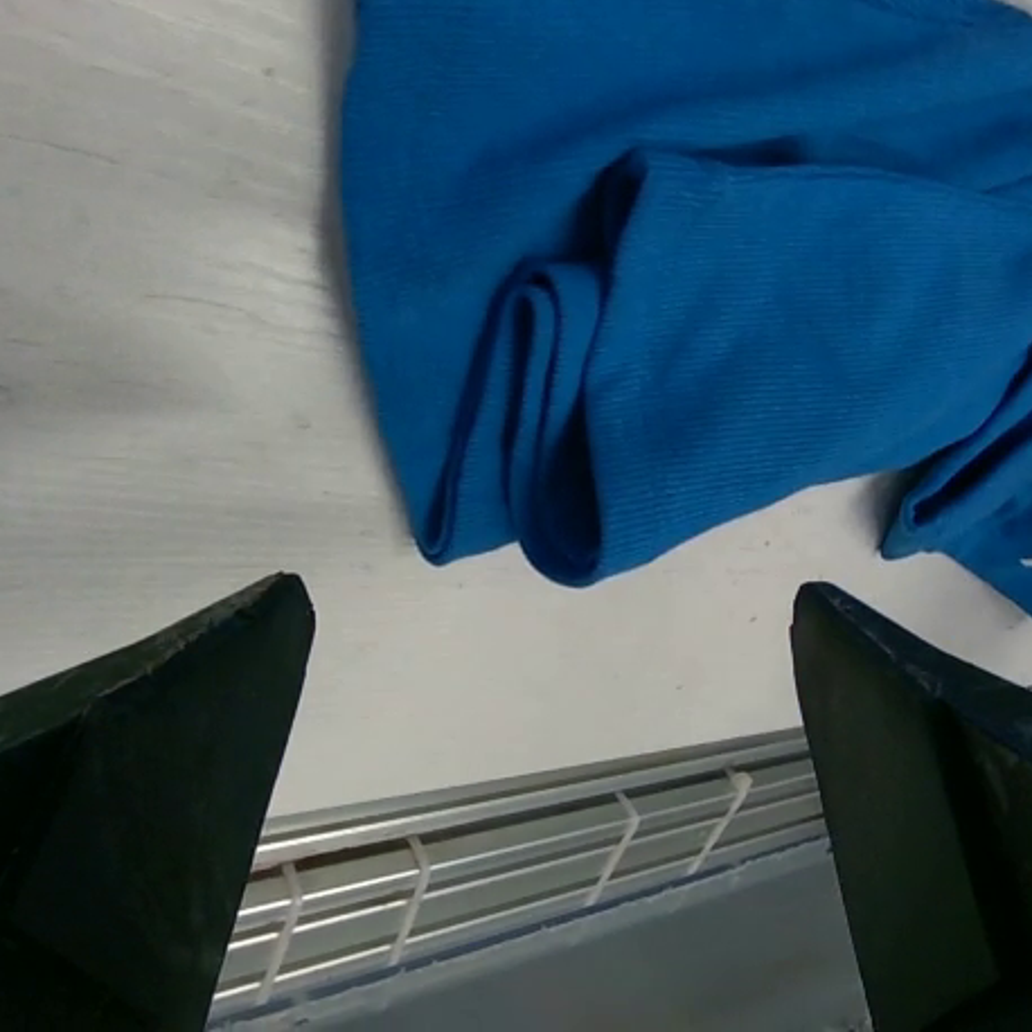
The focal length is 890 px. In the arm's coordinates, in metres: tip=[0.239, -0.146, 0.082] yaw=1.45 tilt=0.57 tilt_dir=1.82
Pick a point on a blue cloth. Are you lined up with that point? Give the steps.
Blue cloth: pixel (722, 230)
Spot straight below the gripper: (404, 417)
Error right in the picture ≈ 0.071 m
Error up in the picture ≈ 0.032 m
Picture right, in the arm's axes = (cos(yaw), sin(yaw)) = (cos(1.45), sin(1.45)) = (0.121, 0.993)
Picture up, in the arm's axes = (-sin(yaw), cos(yaw)) = (-0.993, 0.121)
Move = error right × picture right + error up × picture up = 0.071 × (0.121, 0.993) + 0.032 × (-0.993, 0.121) = (-0.023, 0.074) m
Target = tip + move = (0.239, -0.146) + (-0.023, 0.074) = (0.216, -0.072) m
Length of the move = √((-0.023)² + 0.074²) = 0.077 m
Lined up (within 0.02 m)? 0.077 ≥ 0.02, so no
